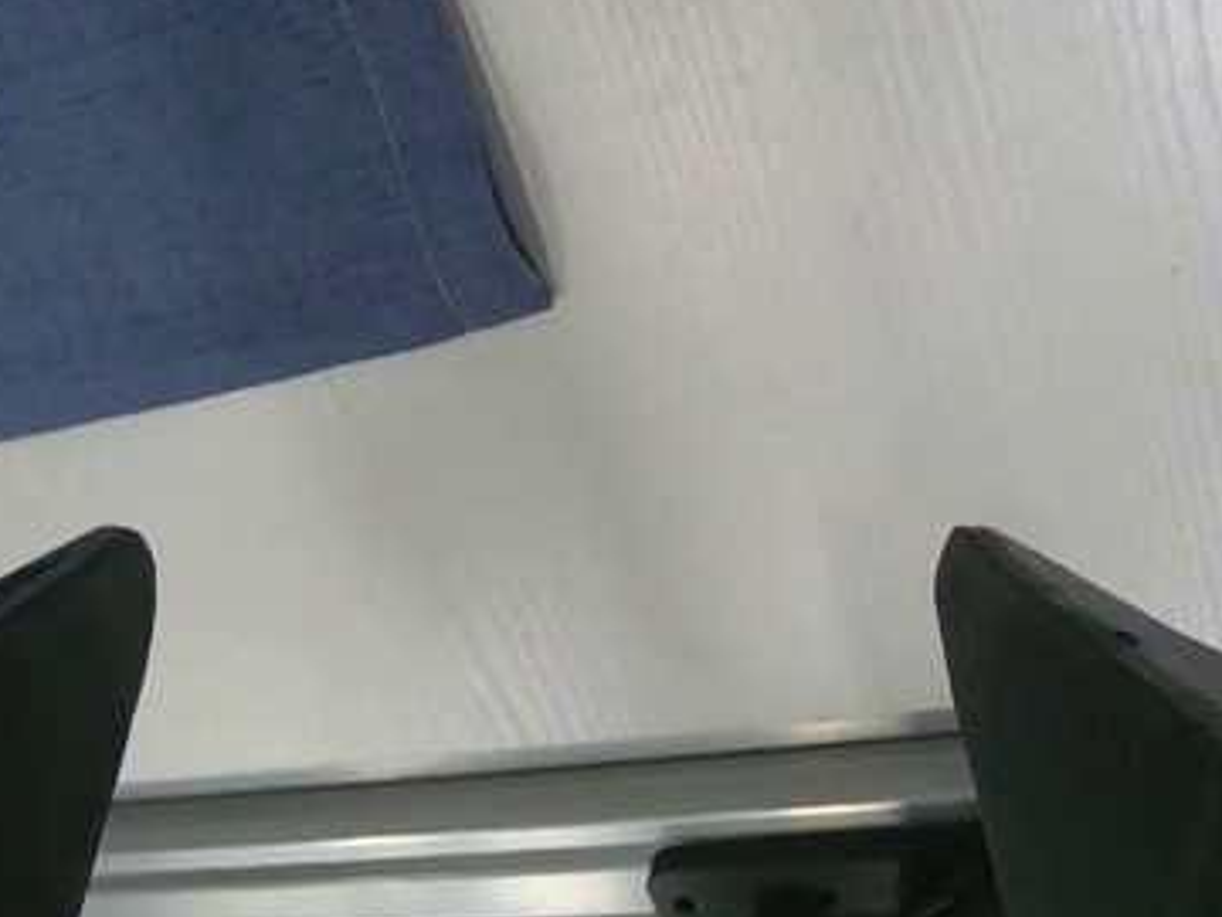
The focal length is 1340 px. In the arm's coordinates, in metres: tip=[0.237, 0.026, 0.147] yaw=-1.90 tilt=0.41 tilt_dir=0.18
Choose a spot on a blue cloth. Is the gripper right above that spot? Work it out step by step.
Blue cloth: pixel (229, 181)
Going straight down, the gripper lands at: (692, 145)
Error right in the image ≈ -0.099 m
Error up in the image ≈ -0.016 m
Image right, in the arm's axes = (cos(yaw), sin(yaw)) = (cos(-1.90), sin(-1.90)) = (-0.323, -0.946)
Image up, in the arm's axes = (-sin(yaw), cos(yaw)) = (0.946, -0.323)
Move = error right × image right + error up × image up = -0.099 × (-0.323, -0.946) + (-0.016) × (0.946, -0.323) = (0.017, 0.099) m
Target = tip + move = (0.237, 0.026) + (0.017, 0.099) = (0.254, 0.125) m
Distance to move = √(0.017² + 0.099²) = 0.100 m
Lined up (within 0.02 m)? 0.100 ≥ 0.02, so no
